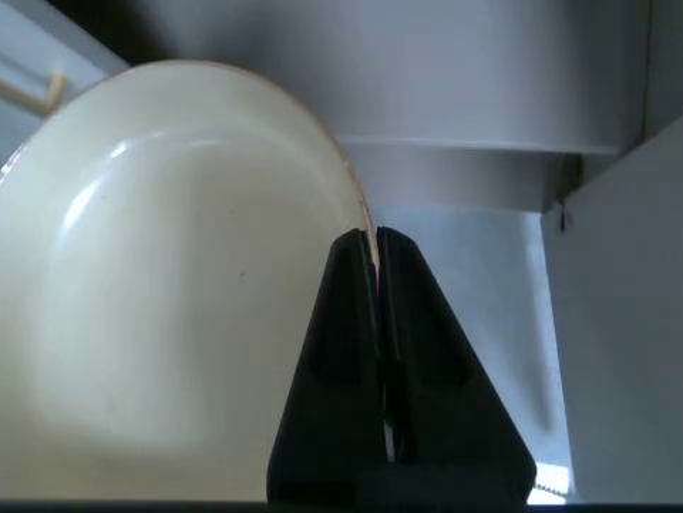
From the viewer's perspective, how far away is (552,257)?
0.639m

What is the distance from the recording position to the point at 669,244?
341mm

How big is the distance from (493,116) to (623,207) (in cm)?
14.5

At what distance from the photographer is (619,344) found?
44.8cm

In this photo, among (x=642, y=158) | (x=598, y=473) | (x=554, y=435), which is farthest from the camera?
(x=554, y=435)

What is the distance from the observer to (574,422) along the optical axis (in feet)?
1.983

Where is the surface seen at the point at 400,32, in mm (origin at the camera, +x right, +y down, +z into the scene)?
(54, -207, 428)

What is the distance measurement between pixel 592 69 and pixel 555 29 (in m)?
0.047

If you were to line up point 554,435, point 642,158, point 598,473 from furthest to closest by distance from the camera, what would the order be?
point 554,435 → point 598,473 → point 642,158

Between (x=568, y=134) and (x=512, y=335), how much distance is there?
1.479 ft

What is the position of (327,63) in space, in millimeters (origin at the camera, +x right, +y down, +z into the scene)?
(-13, -183, 441)

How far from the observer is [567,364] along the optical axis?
61.4 centimetres

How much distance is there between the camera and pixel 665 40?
0.357 metres

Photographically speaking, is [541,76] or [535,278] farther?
[535,278]

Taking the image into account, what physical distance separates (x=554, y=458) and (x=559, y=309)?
0.281 meters

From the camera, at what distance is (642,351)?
1.313 feet

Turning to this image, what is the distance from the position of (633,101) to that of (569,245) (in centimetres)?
22.0

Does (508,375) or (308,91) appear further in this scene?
(508,375)

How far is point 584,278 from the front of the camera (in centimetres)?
53.1

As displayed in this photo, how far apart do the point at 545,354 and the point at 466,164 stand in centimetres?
33.8

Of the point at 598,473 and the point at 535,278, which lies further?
the point at 535,278

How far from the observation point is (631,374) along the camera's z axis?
427mm

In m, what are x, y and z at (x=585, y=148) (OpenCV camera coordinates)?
(0.211, -0.093, 0.403)
